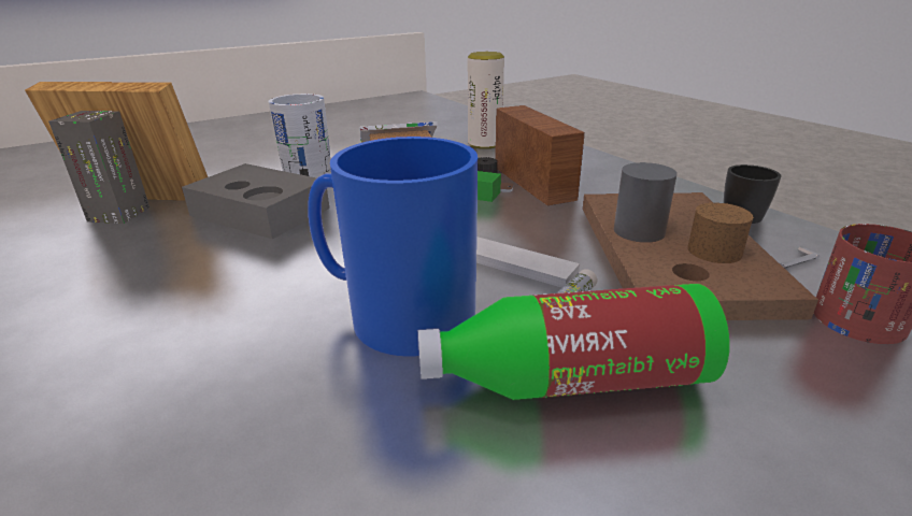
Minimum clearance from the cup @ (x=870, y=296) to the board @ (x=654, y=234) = 0.005 m
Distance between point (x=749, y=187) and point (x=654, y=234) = 0.140 m
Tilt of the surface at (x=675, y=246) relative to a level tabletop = 0°
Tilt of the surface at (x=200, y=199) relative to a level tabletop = 90°
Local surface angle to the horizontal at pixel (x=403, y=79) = 90°
